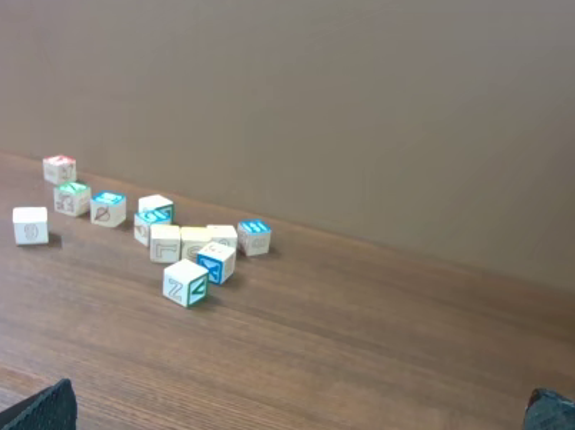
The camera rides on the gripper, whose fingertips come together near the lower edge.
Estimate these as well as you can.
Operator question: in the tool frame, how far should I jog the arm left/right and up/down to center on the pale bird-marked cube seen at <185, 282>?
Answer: left by 10.6 cm, down by 13.8 cm
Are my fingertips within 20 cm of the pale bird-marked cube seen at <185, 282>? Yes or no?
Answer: no
